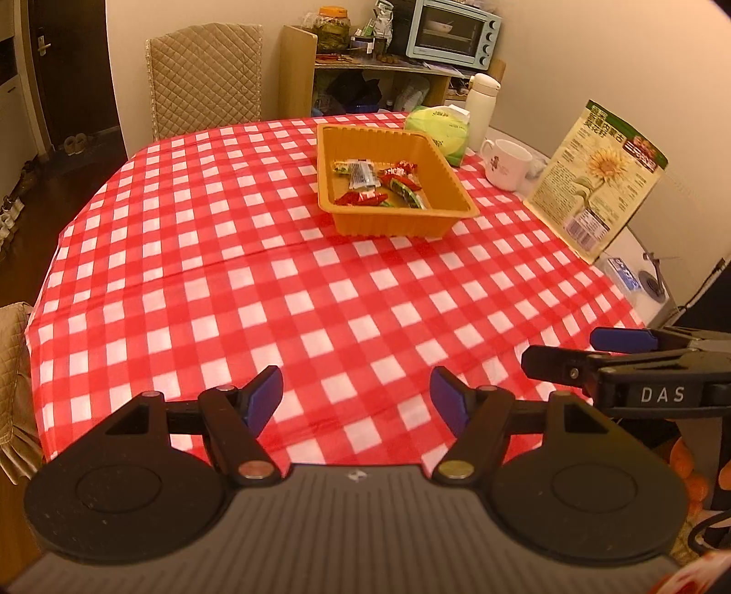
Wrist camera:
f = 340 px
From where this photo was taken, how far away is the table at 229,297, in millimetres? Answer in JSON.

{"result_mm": 376}

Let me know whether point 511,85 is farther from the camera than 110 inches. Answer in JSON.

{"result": false}

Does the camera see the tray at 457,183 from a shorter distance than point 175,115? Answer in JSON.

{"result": true}

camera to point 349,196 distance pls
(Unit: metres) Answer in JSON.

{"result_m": 0.498}

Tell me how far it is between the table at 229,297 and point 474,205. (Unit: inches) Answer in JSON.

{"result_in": 13.6}

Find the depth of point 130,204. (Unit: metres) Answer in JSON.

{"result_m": 0.463}

